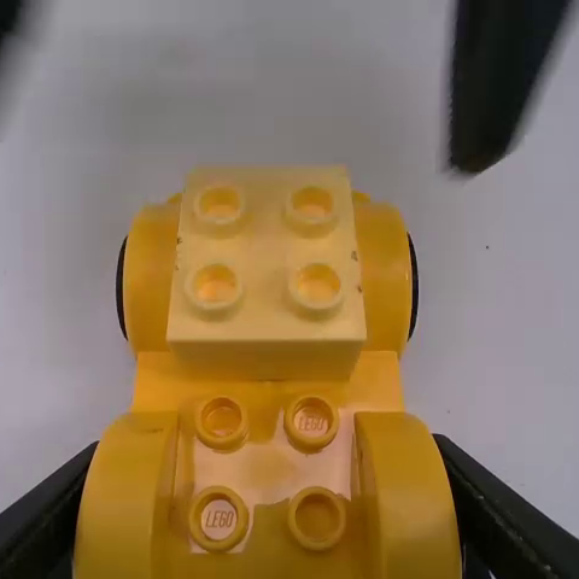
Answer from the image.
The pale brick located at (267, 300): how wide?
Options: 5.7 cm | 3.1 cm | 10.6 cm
3.1 cm
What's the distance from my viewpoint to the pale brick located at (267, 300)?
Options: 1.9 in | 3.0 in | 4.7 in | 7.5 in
3.0 in
